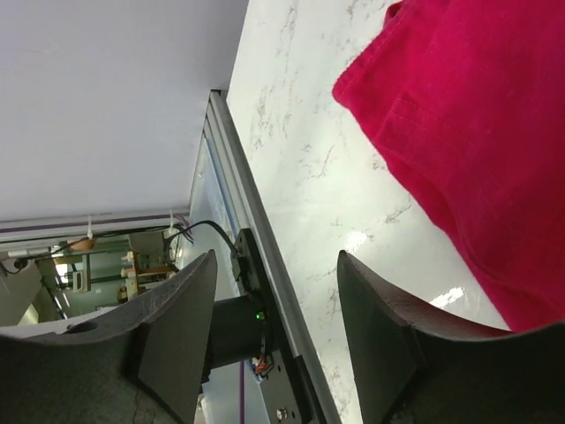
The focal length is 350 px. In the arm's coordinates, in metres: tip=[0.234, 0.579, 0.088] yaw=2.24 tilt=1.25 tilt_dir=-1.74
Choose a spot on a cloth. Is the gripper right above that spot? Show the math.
Cloth: pixel (455, 93)
Where the gripper would land: (401, 245)
Gap right in the picture ≈ 0.044 m
Gap up in the picture ≈ 0.067 m
Picture right, in the arm's axes = (cos(yaw), sin(yaw)) = (cos(2.24), sin(2.24)) = (-0.620, 0.784)
Picture up, in the arm's axes = (-sin(yaw), cos(yaw)) = (-0.784, -0.620)
Move = gap right * picture right + gap up * picture up = 0.044 * (-0.620, 0.784) + 0.067 * (-0.784, -0.620) = (-0.080, -0.007) m
Target = tip + move = (0.234, 0.579) + (-0.080, -0.007) = (0.154, 0.572) m
Distance to move = sqrt((-0.080)^2 + (-0.007)^2) = 0.080 m
Lined up (within 0.02 m)? 0.080 >= 0.02, so no
